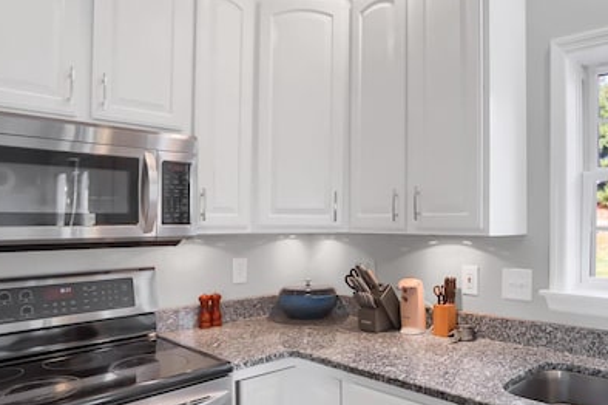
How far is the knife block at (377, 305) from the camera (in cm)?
225.6
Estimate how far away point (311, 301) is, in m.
2.434
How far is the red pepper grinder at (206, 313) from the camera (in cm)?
230.3
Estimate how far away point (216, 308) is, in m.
2.328
